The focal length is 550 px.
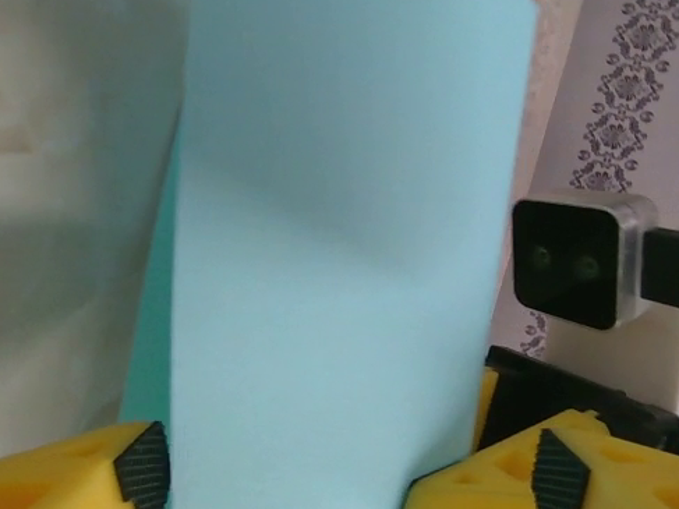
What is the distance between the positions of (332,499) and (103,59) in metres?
0.101

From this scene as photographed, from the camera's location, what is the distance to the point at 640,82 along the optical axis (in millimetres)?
646

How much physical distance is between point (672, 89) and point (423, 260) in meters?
0.670

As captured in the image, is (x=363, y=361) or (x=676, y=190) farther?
(x=676, y=190)

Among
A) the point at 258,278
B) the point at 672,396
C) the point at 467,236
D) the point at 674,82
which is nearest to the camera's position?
the point at 258,278

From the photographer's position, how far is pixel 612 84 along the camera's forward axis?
25.90 inches

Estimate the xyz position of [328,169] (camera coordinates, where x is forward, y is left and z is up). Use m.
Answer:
(0.099, 0.002, 0.015)

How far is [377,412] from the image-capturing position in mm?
117

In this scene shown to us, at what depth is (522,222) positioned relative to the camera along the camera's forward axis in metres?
0.183

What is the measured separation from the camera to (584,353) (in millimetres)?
185

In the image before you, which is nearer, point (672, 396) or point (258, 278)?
point (258, 278)

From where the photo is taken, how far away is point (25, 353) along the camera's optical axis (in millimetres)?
105

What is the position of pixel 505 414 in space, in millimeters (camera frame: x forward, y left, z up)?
(184, -56, -54)

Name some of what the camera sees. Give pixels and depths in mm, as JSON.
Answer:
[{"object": "paper", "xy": [343, 261], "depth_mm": 102}]

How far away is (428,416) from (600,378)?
0.283 feet

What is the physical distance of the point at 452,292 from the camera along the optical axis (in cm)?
12.1

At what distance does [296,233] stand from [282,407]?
0.035 meters

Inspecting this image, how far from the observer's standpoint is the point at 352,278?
0.104 metres
